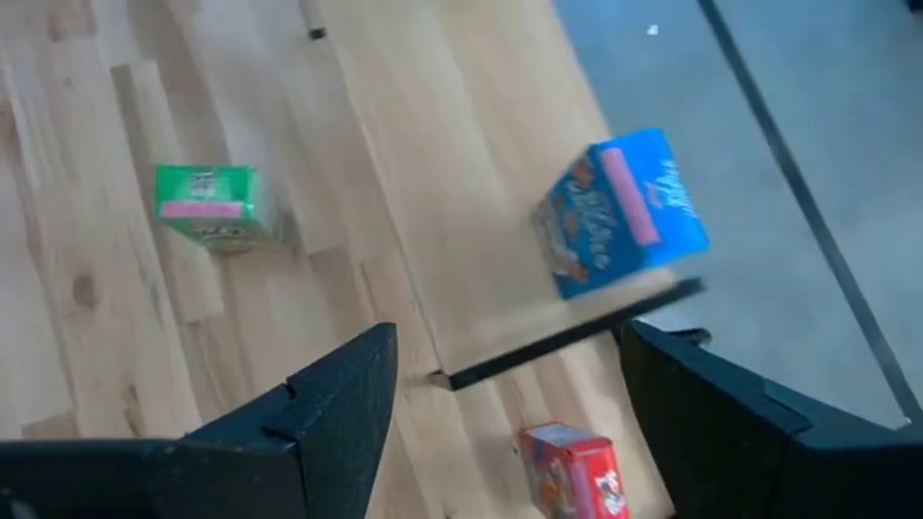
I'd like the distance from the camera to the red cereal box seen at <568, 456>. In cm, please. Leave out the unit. 35.7
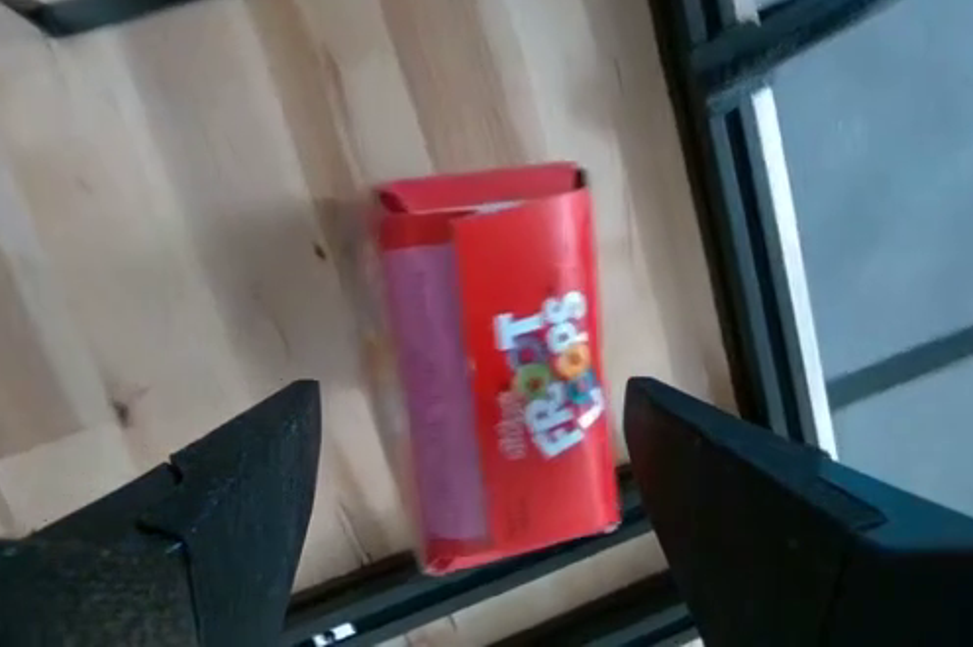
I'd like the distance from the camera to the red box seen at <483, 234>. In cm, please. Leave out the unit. 11.1
